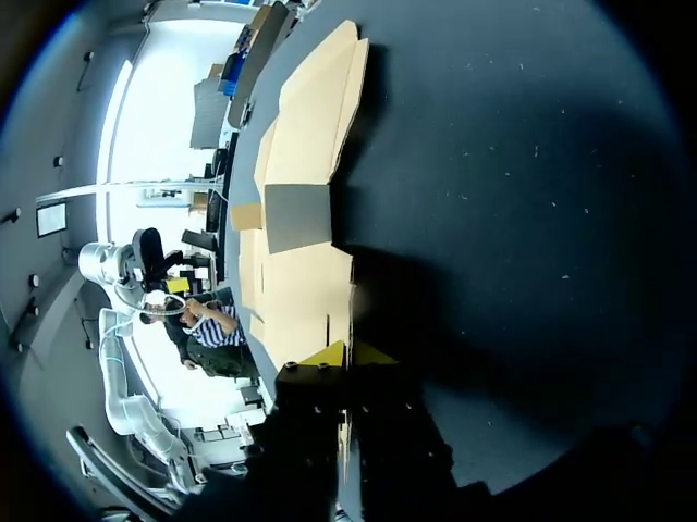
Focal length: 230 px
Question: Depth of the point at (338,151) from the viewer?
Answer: about 14 centimeters

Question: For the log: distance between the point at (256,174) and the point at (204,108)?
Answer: about 293 centimeters

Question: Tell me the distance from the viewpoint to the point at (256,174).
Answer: about 34 centimeters

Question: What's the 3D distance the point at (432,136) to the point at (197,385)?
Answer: about 504 centimeters

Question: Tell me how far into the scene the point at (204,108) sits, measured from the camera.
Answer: about 195 centimeters

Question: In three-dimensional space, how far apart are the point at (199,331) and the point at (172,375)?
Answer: about 307 centimeters

